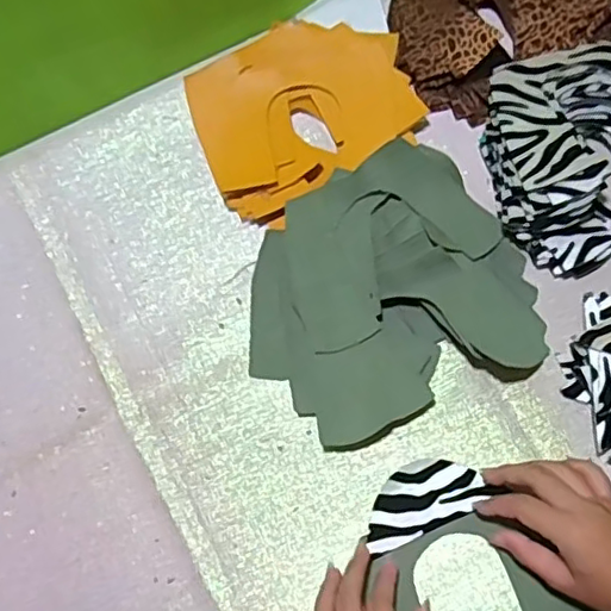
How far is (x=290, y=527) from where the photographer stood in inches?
19.94

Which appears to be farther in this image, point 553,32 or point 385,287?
point 553,32

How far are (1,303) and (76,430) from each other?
0.442 ft

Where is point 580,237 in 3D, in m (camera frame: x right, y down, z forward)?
(0.216, -0.052, 0.538)

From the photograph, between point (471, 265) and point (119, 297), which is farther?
point (119, 297)

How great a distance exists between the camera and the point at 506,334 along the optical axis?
1.713 ft

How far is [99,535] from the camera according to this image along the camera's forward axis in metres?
0.521

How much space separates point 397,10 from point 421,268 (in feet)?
0.860

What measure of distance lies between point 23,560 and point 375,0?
554 millimetres

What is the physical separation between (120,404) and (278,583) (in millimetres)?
188

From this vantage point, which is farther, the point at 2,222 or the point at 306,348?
the point at 2,222

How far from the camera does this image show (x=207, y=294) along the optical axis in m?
0.590

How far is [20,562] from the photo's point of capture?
522 mm

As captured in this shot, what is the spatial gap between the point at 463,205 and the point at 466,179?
1.54 inches

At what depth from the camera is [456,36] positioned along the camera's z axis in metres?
0.617

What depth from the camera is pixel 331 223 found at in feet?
1.810

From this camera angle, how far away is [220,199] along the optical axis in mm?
623

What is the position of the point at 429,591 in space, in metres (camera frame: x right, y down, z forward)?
(0.088, 0.203, 0.473)

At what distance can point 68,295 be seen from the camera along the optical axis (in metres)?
0.609

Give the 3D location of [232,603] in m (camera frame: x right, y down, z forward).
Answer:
(-0.051, 0.214, 0.488)

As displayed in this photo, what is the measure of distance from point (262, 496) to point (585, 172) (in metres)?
0.345
